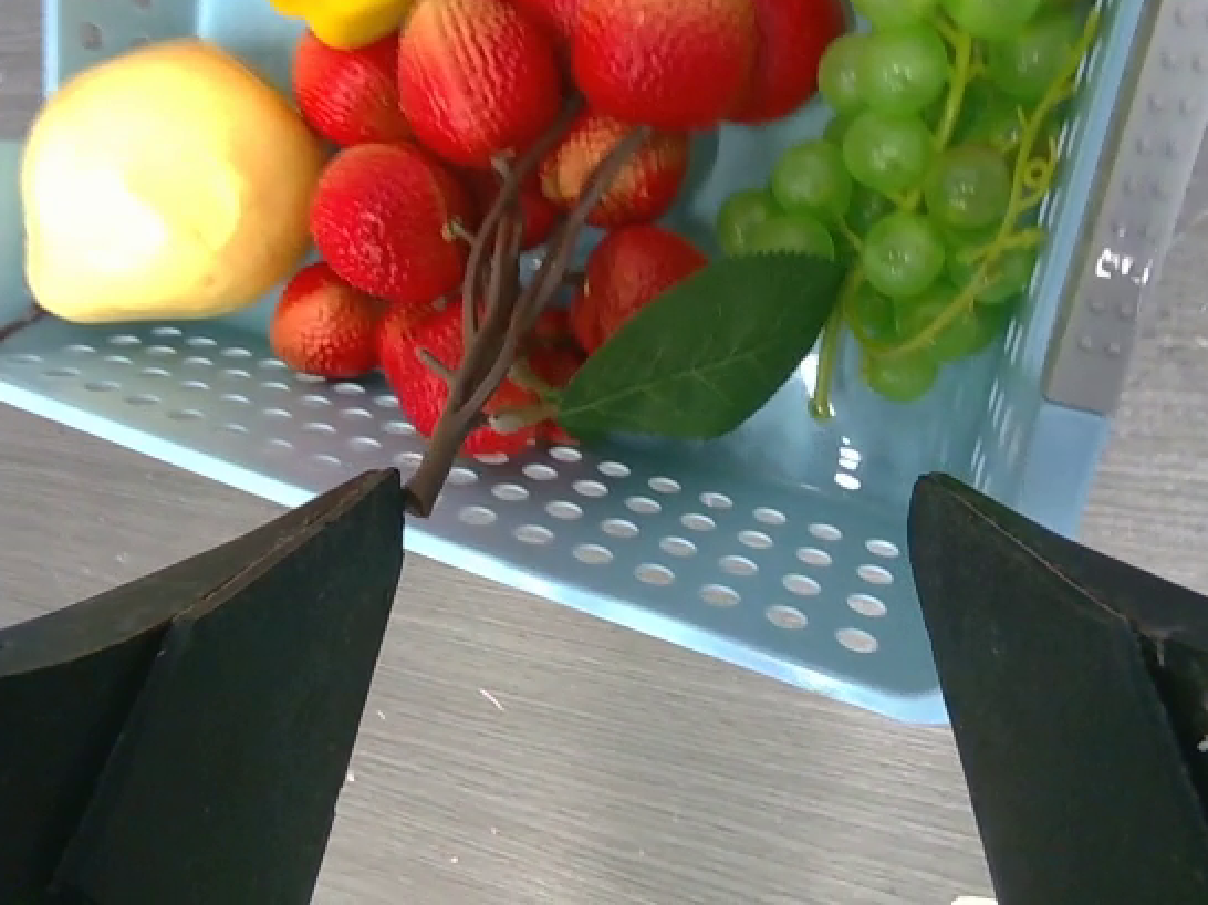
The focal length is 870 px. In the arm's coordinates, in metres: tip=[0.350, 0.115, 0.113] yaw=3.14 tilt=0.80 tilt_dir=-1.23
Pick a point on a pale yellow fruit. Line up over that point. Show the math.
Pale yellow fruit: pixel (173, 169)
Where the gripper would land: (718, 443)
Offset right in the picture ≈ -0.141 m
Offset up in the picture ≈ 0.064 m
Picture right, in the arm's axes = (cos(yaw), sin(yaw)) = (cos(3.14), sin(3.14)) = (-1.000, 0.002)
Picture up, in the arm's axes = (-sin(yaw), cos(yaw)) = (-0.002, -1.000)
Move = offset right × picture right + offset up × picture up = -0.141 × (-1.000, 0.002) + 0.064 × (-0.002, -1.000) = (0.141, -0.064) m
Target = tip + move = (0.350, 0.115) + (0.141, -0.064) = (0.491, 0.051) m
Length of the move = √(0.141² + (-0.064)²) = 0.155 m
Already lined up (within 0.02 m)? 0.155 ≥ 0.02, so no
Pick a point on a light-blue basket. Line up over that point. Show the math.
Light-blue basket: pixel (748, 549)
Where the gripper would land: (718, 443)
Offset right in the picture ≈ 0.004 m
Offset up in the picture ≈ -0.027 m
Picture right, in the arm's axes = (cos(yaw), sin(yaw)) = (cos(3.14), sin(3.14)) = (-1.000, 0.002)
Picture up, in the arm's axes = (-sin(yaw), cos(yaw)) = (-0.002, -1.000)
Move = offset right × picture right + offset up × picture up = 0.004 × (-1.000, 0.002) + (-0.027) × (-0.002, -1.000) = (-0.004, 0.027) m
Target = tip + move = (0.350, 0.115) + (-0.004, 0.027) = (0.346, 0.142) m
Length of the move = √((-0.004)² + 0.027²) = 0.027 m
Already lined up (within 0.02 m)? 0.027 ≥ 0.02, so no
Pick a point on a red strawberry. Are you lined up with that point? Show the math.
Red strawberry: pixel (664, 32)
Where the gripper would land: (718, 443)
Offset right in the picture ≈ -0.008 m
Offset up in the picture ≈ 0.085 m
Picture right, in the arm's axes = (cos(yaw), sin(yaw)) = (cos(3.14), sin(3.14)) = (-1.000, 0.002)
Picture up, in the arm's axes = (-sin(yaw), cos(yaw)) = (-0.002, -1.000)
Move = offset right × picture right + offset up × picture up = -0.008 × (-1.000, 0.002) + 0.085 × (-0.002, -1.000) = (0.008, -0.085) m
Target = tip + move = (0.350, 0.115) + (0.008, -0.085) = (0.358, 0.030) m
Length of the move = √(0.008² + (-0.085)²) = 0.085 m
Lined up (within 0.02 m)? 0.085 ≥ 0.02, so no
